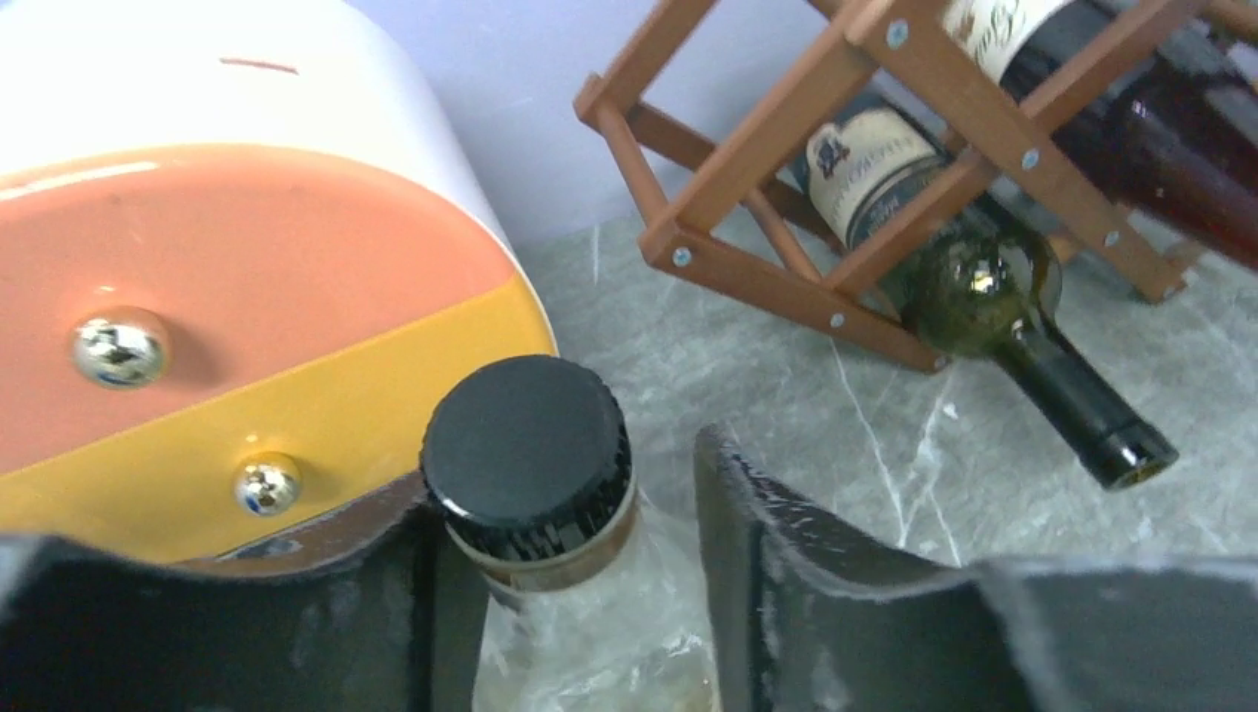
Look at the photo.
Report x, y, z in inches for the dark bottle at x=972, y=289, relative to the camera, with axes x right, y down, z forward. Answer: (6.4, -1.3, 11.8)
